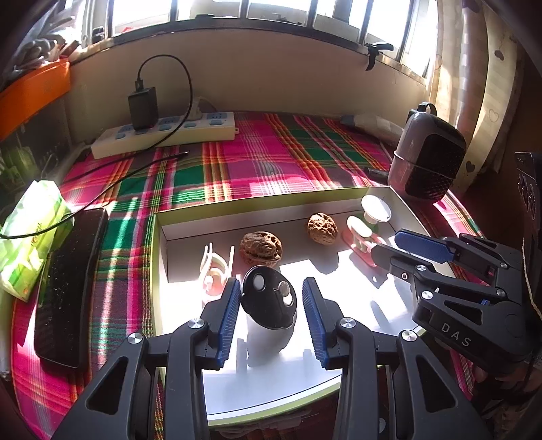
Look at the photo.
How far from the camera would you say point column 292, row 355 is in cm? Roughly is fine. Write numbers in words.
Twelve centimetres
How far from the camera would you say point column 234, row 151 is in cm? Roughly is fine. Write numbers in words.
Twenty-eight centimetres
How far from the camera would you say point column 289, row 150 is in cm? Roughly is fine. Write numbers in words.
Thirty centimetres
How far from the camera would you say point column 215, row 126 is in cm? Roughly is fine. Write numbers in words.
Twenty-eight centimetres
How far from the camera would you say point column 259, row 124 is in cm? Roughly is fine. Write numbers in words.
Thirty-six centimetres
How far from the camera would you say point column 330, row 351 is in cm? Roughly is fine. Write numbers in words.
Seven centimetres
